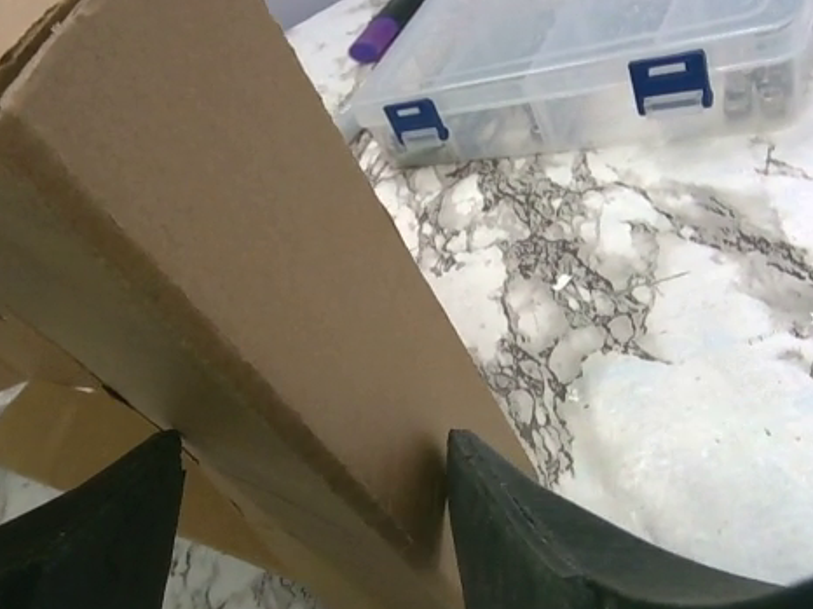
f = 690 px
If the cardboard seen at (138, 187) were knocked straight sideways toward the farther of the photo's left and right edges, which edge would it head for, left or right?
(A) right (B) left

(A) right

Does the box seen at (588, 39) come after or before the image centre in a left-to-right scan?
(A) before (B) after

(B) after

